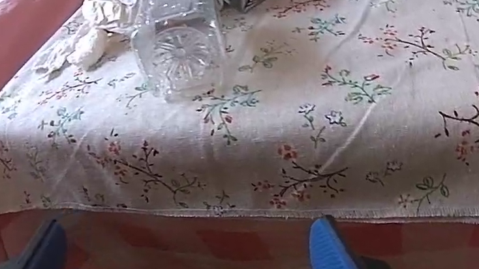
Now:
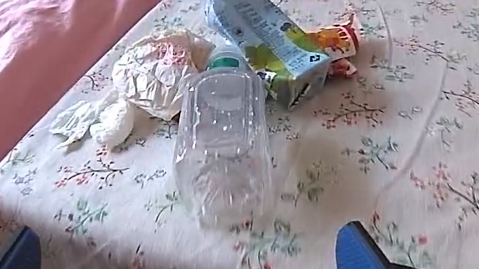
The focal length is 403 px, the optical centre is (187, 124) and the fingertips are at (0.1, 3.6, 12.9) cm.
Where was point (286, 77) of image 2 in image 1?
out of view
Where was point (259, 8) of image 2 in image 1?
out of view
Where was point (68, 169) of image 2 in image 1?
[49, 91]
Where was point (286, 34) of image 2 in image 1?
out of view
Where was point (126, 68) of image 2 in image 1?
[93, 1]
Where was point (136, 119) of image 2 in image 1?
[108, 43]
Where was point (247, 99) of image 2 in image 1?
out of view
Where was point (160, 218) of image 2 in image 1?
[131, 104]
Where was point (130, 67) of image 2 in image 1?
out of view
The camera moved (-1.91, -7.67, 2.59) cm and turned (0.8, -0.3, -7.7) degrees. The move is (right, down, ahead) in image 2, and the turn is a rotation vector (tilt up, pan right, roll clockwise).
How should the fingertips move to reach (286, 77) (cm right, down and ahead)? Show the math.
Same point in image 1: out of view, so can't triangulate
Depth by eye ≈ 29.7 cm
Right of the camera ≈ 7.5 cm
Down from the camera ≈ -3.5 cm
From the fingertips = (right, down, depth) - fingertips = (7.5, -3.5, 29.7) - (0.1, 3.6, 12.9) = (7.4, -7.1, 16.8) cm
Would the fingertips close on that exact spot? no
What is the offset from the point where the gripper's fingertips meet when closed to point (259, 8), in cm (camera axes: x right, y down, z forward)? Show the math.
Same point in image 1: out of view, so can't triangulate
Depth by eye ≈ 34.4 cm
Right of the camera ≈ 6.4 cm
Down from the camera ≈ -10.3 cm
From the fingertips = (right, down, depth) - fingertips = (6.4, -10.3, 34.4) - (0.1, 3.6, 12.9) = (6.3, -13.9, 21.5) cm
Would the fingertips close on that exact spot? no
